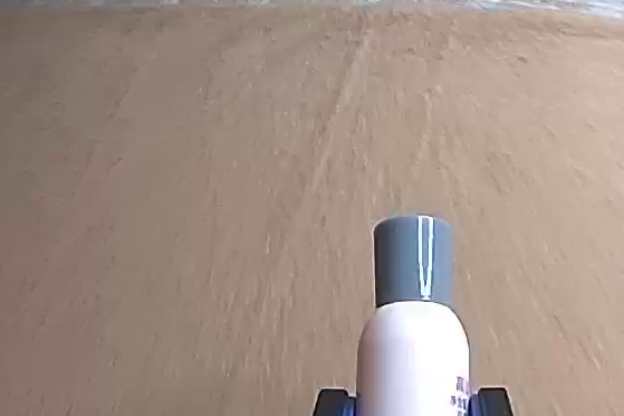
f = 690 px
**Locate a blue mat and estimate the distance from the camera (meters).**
Not found.

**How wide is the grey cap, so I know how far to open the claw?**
About 0.014 m.

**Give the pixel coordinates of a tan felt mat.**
(16,263)

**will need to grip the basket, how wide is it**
Not found.

